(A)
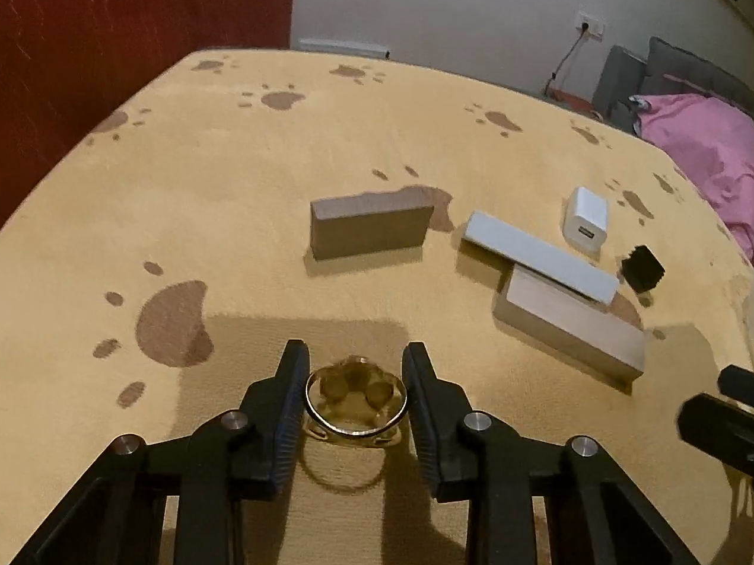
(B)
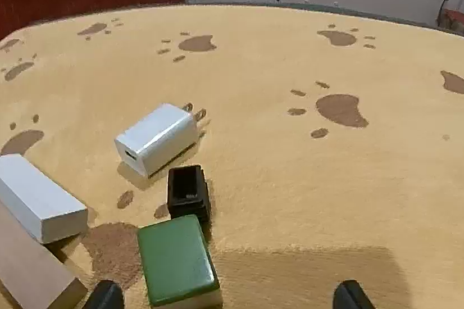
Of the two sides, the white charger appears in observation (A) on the right.
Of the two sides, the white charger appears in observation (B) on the left.
